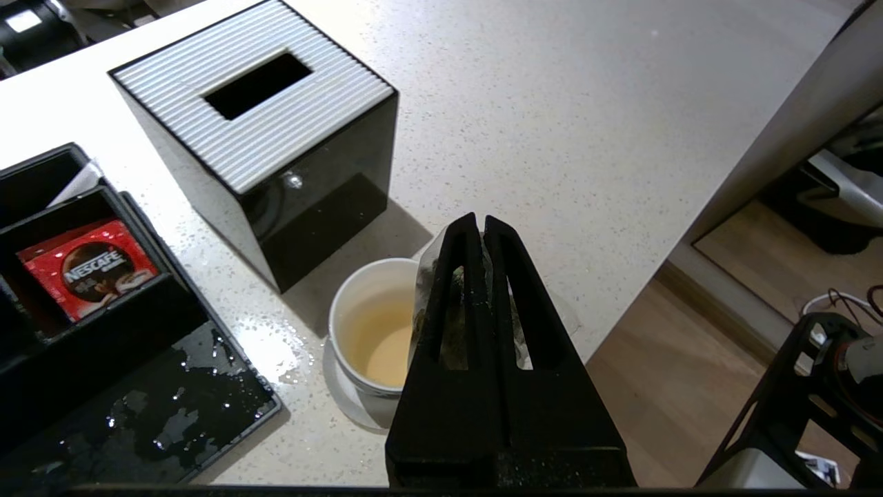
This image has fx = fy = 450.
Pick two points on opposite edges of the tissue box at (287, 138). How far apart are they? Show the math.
True span ≈ 19.1 cm
Endpoints: (200, 31), (360, 229)
Span in the image = √((360 − 200)² + (229 − 31)²) = 255 px
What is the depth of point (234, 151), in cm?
26.9
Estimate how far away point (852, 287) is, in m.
1.469
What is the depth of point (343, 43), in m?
0.536
